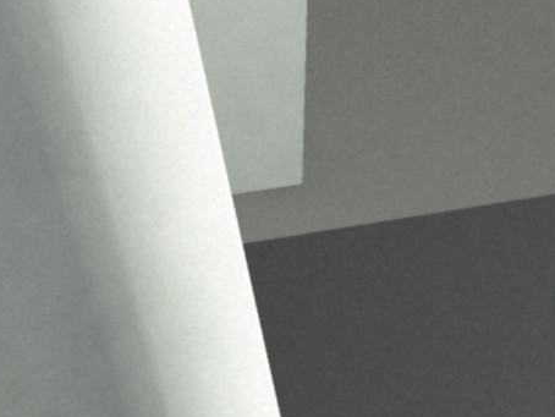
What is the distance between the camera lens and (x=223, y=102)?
70.73 inches

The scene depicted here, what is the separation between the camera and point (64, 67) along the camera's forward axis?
234 mm

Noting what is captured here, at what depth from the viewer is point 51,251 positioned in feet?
0.825

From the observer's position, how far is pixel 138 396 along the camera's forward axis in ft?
0.903

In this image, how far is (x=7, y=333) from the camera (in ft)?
0.867

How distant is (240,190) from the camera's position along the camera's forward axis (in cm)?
191.5

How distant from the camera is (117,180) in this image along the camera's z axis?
25.0 centimetres

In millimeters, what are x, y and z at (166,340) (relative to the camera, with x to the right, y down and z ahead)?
(-26, 31, 273)

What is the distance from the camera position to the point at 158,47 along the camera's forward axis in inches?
9.84

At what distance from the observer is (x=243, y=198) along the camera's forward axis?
6.282 ft
